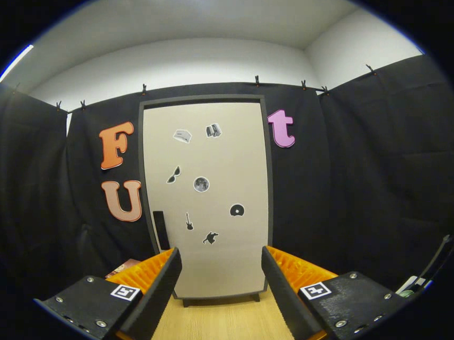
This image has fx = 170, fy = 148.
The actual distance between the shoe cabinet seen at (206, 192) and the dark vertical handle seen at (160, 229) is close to 21.0 cm.
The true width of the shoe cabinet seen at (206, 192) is 38.9 cm.
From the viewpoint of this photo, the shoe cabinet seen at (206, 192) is 52.5 cm away.
